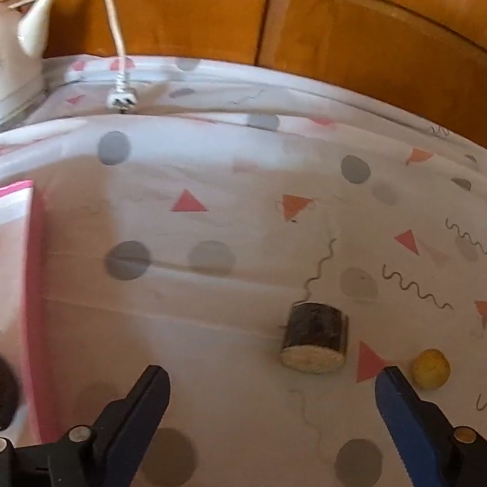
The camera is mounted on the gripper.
### Tell me the distance from the camera to the pink tray. Tell me briefly.
Looks like 15.0 centimeters.

### What's the straight distance from the pink tray at pixel (36, 284) over to the yellow fruit at pixel (429, 368)? Tell me briefly.
It comes to 24.4 centimeters.

### Q: distance between the bench cloth at pixel (223, 212) and the cut fruit at pixel (314, 345)? Tell me briefly.
That's roughly 12.4 centimeters.

### the bench cloth or the yellow fruit at pixel (429, 368) nearer to camera
Tell me briefly.
I'd say the yellow fruit.

